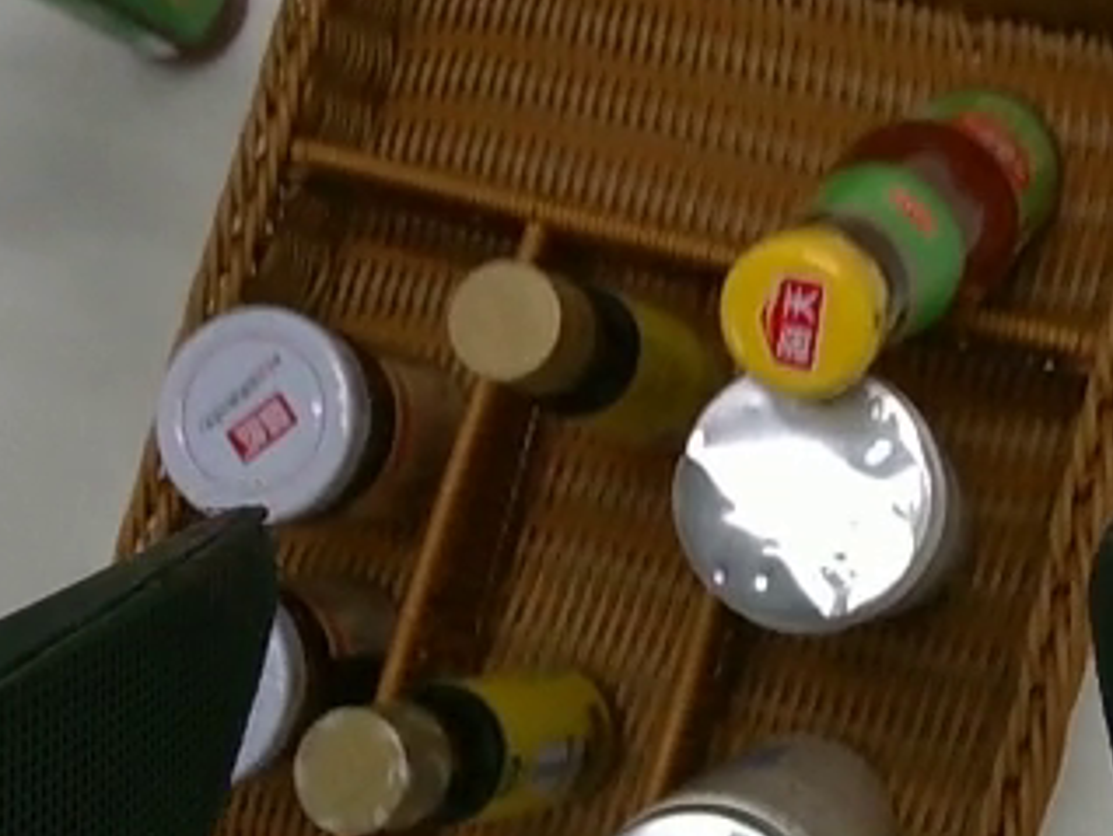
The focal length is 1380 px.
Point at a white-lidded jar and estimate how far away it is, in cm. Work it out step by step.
Location: (288, 421)
Opposite edges: (163, 395), (449, 447)
Apparent span = √((449 - 163)² + (447 - 395)²) = 291 px
Real span ≈ 8.7 cm
Distance from the camera = focal length · real span / apparent span = 1380 · 8.7 / 291 = 41.3 cm
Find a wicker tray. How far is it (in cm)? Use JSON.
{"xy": [582, 40], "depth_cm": 48.0}
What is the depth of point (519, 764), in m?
0.362
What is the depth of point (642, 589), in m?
0.456
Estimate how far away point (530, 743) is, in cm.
37.1
